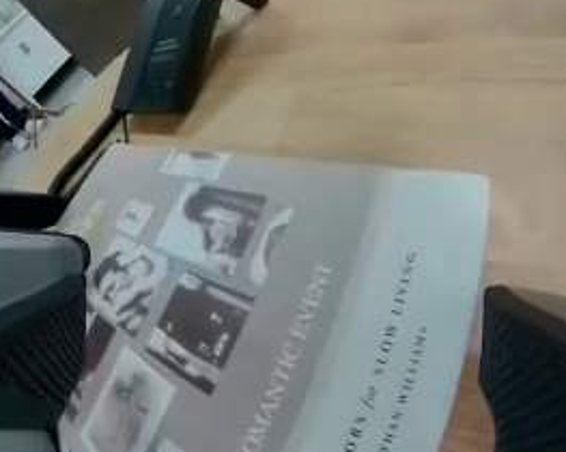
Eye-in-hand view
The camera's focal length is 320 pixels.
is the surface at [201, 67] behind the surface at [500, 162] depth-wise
Yes

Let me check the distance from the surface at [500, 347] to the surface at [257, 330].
0.091 meters

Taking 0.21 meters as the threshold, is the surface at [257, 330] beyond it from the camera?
No

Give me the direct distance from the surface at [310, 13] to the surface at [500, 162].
0.243 meters

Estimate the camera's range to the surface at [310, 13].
0.278 meters

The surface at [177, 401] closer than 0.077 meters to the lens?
No

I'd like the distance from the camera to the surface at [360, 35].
0.227 meters

